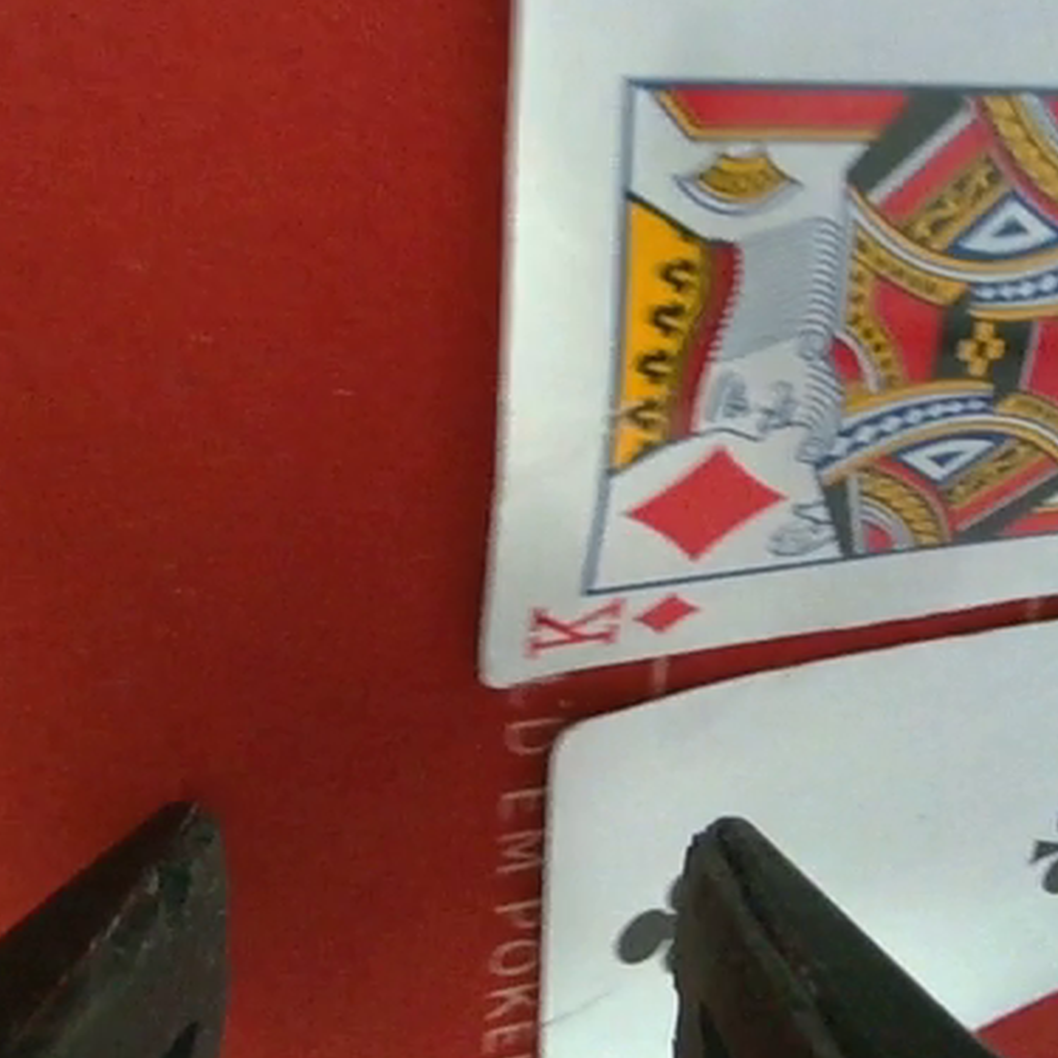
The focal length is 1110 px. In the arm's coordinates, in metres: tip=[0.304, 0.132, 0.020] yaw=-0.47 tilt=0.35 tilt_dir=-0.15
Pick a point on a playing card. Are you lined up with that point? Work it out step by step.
Playing card: pixel (932, 280)
Going straight down, the gripper lands at: (438, 798)
Error right in the image ≈ 0.044 m
Error up in the image ≈ 0.047 m
Image right, in the arm's axes = (cos(yaw), sin(yaw)) = (cos(-0.47), sin(-0.47)) = (0.892, -0.453)
Image up, in the arm's axes = (-sin(yaw), cos(yaw)) = (0.453, 0.892)
Move = error right × image right + error up × image up = 0.044 × (0.892, -0.453) + 0.047 × (0.453, 0.892) = (0.061, 0.022) m
New position = tip + move = (0.304, 0.132) + (0.061, 0.022) = (0.365, 0.154) m
Length of the move = √(0.061² + 0.022²) = 0.065 m
Lined up (within 0.02 m)? 0.065 ≥ 0.02, so no
